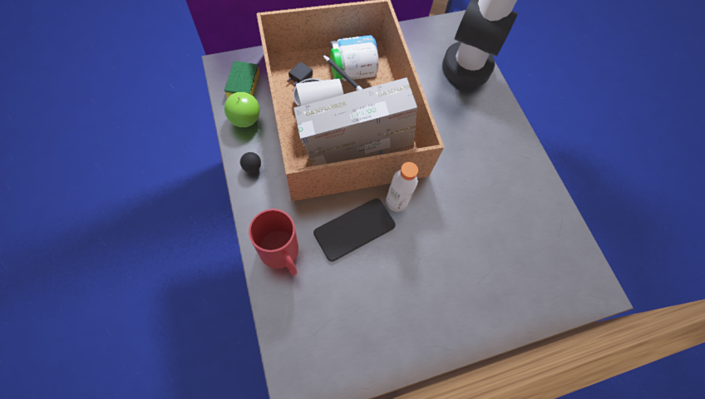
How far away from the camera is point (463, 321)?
746mm

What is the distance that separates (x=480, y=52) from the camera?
2.955 ft

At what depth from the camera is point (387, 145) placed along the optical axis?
0.804 m

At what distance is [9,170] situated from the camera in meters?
1.647

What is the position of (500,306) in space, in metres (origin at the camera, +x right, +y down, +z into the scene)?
(0.281, 0.203, 0.762)

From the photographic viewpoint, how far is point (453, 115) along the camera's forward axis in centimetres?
93.7

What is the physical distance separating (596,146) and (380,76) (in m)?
1.418

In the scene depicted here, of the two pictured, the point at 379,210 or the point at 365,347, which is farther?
the point at 379,210

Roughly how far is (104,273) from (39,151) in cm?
64.7

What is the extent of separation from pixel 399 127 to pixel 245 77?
1.292ft

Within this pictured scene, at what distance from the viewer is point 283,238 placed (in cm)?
78.4

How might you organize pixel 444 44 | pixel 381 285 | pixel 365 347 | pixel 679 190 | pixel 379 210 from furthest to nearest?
pixel 679 190 > pixel 444 44 > pixel 379 210 > pixel 381 285 > pixel 365 347

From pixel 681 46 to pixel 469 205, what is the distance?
2.231 meters

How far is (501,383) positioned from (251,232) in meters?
0.440

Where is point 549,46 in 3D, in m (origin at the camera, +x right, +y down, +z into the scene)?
(1.046, -0.816, 2.132)

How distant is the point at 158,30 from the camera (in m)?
2.003

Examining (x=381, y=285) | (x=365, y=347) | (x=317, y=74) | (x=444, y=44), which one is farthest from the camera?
(x=444, y=44)

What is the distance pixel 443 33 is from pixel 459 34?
0.617 ft

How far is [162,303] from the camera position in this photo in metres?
1.472

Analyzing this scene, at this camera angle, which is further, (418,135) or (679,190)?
(679,190)

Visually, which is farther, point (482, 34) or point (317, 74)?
point (317, 74)

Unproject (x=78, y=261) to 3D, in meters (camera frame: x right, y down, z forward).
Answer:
(-1.036, 0.234, 1.515)

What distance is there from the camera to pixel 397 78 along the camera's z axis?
93.6 centimetres
